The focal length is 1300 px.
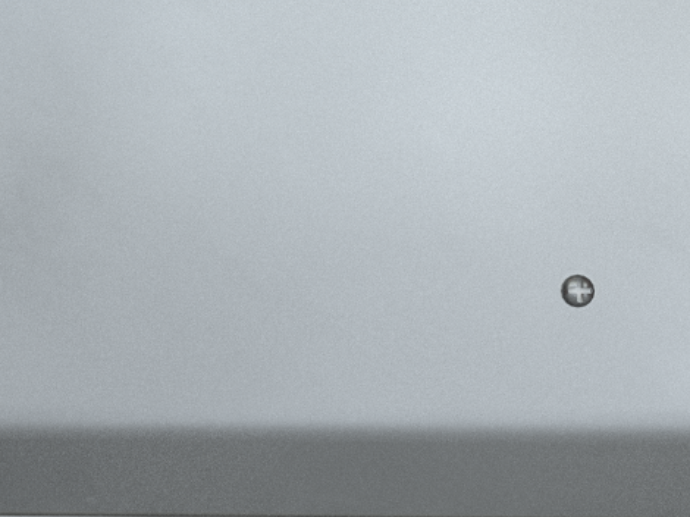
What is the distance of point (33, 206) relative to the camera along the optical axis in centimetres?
33

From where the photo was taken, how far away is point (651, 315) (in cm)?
34

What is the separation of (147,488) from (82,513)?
0.02 metres

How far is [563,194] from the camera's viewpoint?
35 cm

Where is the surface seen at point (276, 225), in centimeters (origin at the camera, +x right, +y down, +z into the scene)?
(-2, -1, 34)

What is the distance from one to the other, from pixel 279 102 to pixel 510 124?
0.06 meters

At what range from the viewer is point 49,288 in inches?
13.1

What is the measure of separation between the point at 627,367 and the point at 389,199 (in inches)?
2.9

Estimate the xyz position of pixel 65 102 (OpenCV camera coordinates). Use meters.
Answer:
(-0.07, -0.04, 0.34)

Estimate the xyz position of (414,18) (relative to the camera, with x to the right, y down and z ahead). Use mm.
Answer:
(18, -64, 346)

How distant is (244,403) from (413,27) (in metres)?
0.11

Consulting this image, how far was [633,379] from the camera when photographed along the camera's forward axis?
344mm

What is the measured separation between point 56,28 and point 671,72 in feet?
0.53

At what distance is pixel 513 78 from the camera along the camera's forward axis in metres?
0.35

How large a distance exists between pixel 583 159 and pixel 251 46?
0.09 meters

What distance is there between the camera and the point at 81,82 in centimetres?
34

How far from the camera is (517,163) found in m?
0.35

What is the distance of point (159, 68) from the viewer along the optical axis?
0.34 meters
